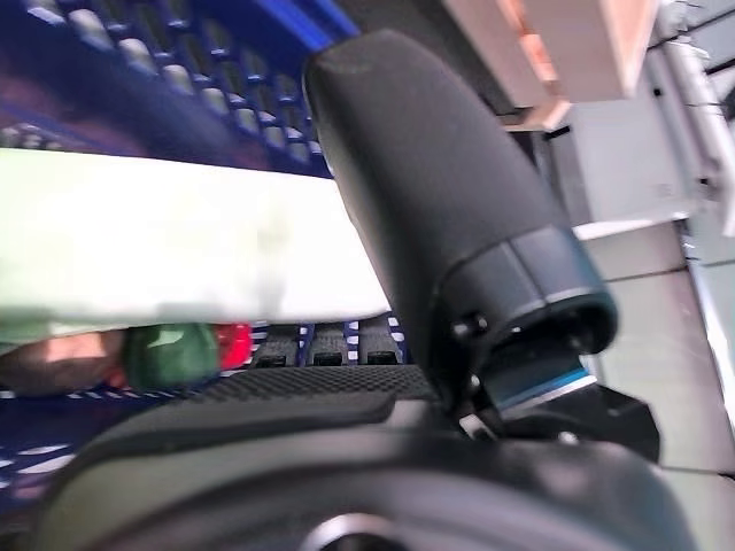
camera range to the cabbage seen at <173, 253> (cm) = 15.3
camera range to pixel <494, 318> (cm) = 5.2
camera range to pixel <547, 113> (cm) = 42.3
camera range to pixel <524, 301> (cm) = 5.1
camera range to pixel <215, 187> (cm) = 16.4
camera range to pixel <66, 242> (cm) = 14.1
